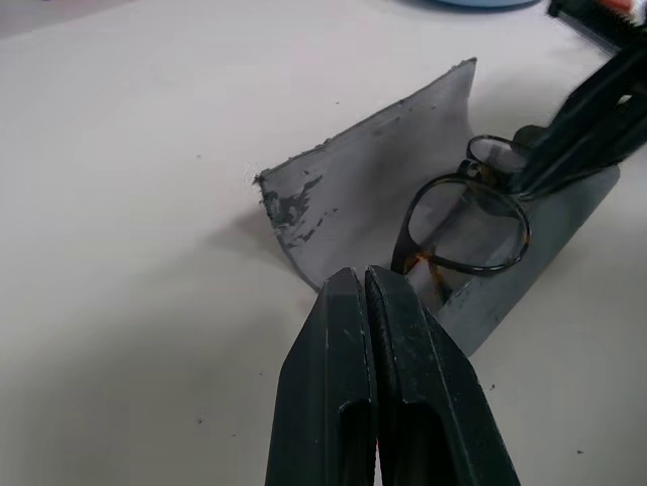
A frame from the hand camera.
Report the point-to-point distance between the case at (353, 191) and the point at (289, 249).
[A] 1.5 centimetres
[B] 2.5 centimetres
[C] 4.2 centimetres
C
In this image, which is closer: the case at (353, 191) or the point at (427, 362)?
[A] the point at (427, 362)
[B] the case at (353, 191)
A
The point at (289, 249) is how far from the camera?
[A] 28.2 centimetres
[B] 17.6 centimetres
B
